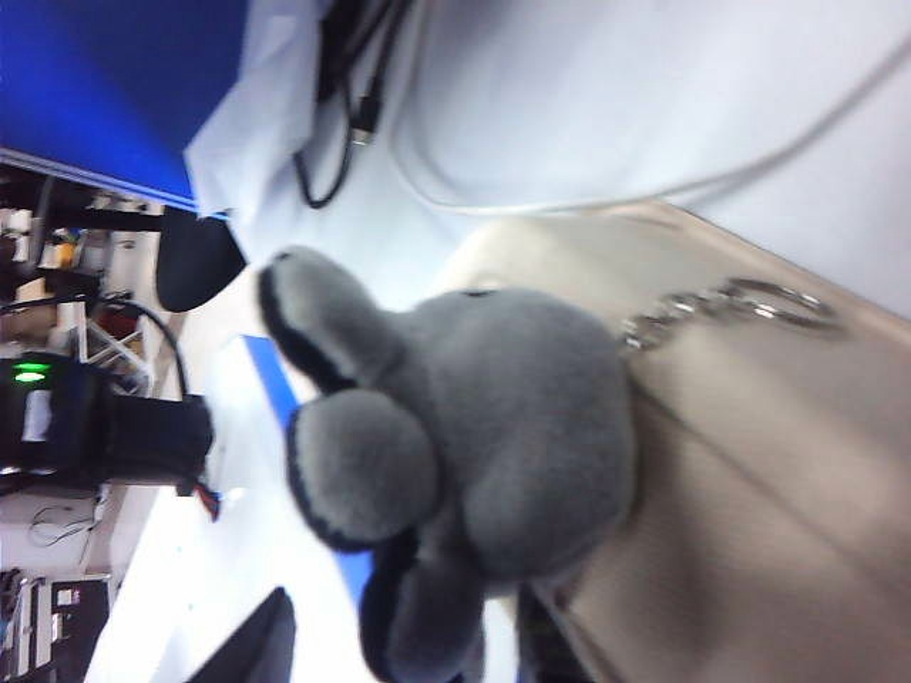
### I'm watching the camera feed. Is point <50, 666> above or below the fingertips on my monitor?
below

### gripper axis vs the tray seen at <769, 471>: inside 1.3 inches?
no

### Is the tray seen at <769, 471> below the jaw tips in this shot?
no

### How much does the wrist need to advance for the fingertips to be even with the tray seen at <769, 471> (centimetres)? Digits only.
1.7

